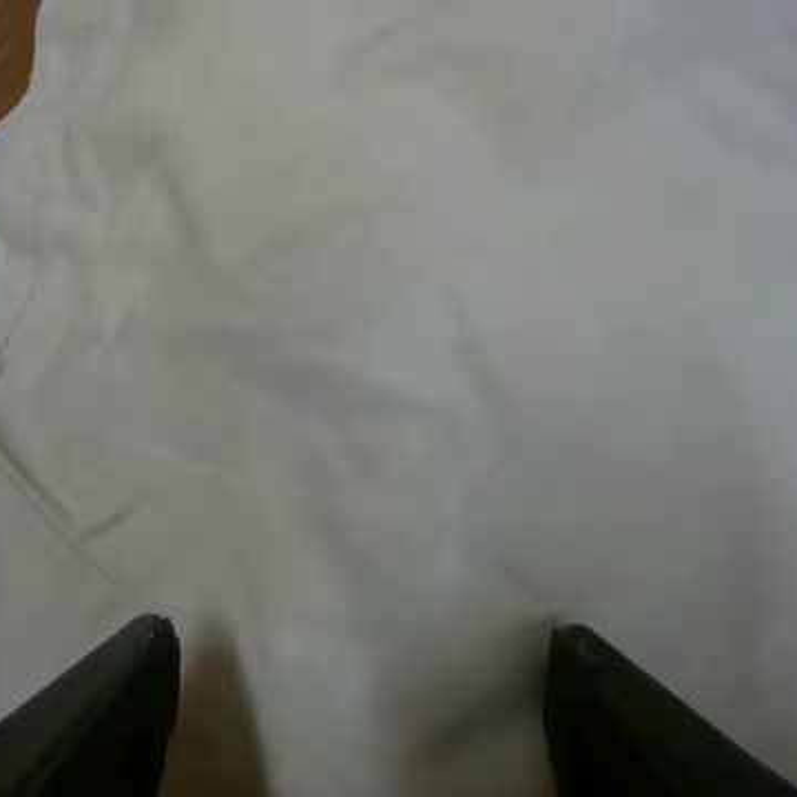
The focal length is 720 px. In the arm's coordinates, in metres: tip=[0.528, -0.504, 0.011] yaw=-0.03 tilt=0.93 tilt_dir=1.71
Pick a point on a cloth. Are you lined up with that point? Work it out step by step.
Cloth: pixel (488, 319)
Spot straight below the gripper: (371, 662)
Gap right in the picture ≈ 0.020 m
Gap up in the picture ≈ 0.054 m
Picture right, in the arm's axes = (cos(yaw), sin(yaw)) = (cos(-0.03), sin(-0.03)) = (1.000, -0.030)
Picture up, in the arm's axes = (-sin(yaw), cos(yaw)) = (0.030, 1.000)
Move = gap right × picture right + gap up × picture up = 0.020 × (1.000, -0.030) + 0.054 × (0.030, 1.000) = (0.022, 0.053) m
Goal = tip + move = (0.528, -0.504) + (0.022, 0.053) = (0.550, -0.451) m
Distance to move = √(0.022² + 0.053²) = 0.057 m
Lined up (within 0.02 m)? 0.057 ≥ 0.02, so no
